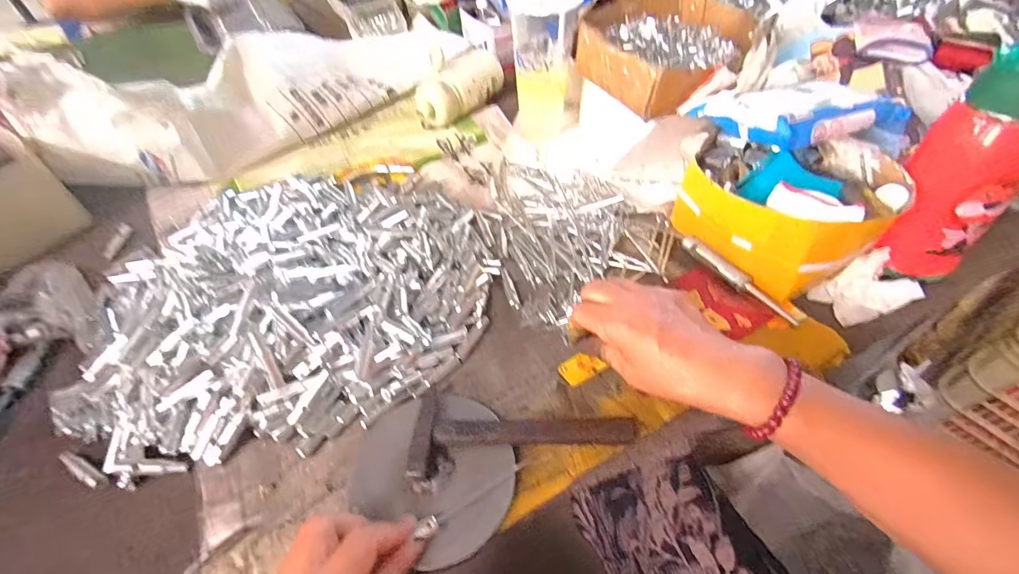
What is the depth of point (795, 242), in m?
0.393
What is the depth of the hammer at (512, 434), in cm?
36.1
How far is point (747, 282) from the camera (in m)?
0.441
